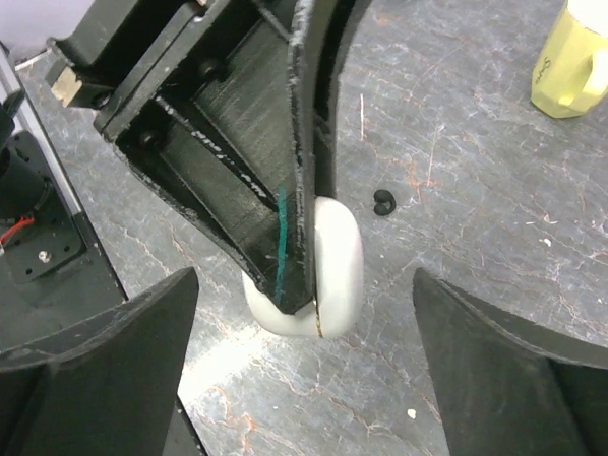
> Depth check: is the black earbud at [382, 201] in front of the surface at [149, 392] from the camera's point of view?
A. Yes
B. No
B
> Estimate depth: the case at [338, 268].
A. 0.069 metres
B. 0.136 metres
B
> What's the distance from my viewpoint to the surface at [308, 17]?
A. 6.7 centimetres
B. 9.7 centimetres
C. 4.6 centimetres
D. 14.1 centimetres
B
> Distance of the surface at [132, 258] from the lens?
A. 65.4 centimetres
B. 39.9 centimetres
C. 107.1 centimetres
B
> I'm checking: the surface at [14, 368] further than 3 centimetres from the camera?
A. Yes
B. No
A
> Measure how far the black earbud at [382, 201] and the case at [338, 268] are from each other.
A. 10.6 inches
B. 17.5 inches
A
